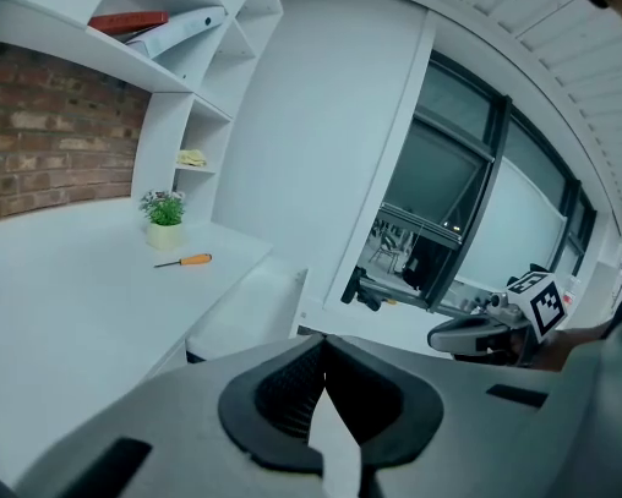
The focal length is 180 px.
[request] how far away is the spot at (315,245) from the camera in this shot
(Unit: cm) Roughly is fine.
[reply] 117cm.
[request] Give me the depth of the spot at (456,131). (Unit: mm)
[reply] 1086mm.
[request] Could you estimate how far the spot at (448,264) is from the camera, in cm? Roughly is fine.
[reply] 143cm.
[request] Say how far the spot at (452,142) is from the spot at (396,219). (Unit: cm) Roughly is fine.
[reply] 88cm.
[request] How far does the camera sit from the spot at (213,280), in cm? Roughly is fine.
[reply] 48cm.
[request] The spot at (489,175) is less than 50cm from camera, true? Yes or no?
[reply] No.
